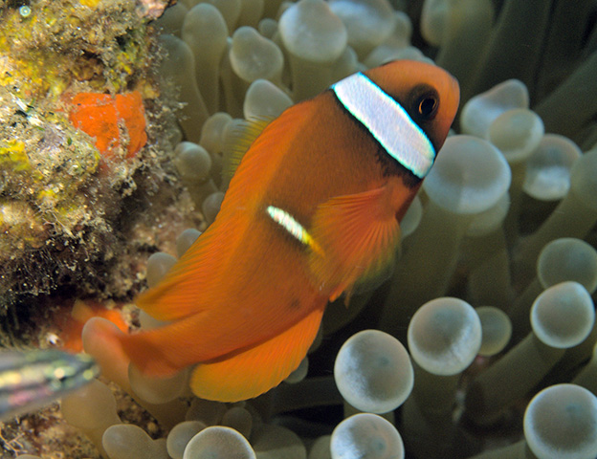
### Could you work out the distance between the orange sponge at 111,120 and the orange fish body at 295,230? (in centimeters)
About 5.4 centimetres.

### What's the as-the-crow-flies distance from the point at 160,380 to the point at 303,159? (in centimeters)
About 6.0 centimetres.

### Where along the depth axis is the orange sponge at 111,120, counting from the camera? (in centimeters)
About 18.9 centimetres.

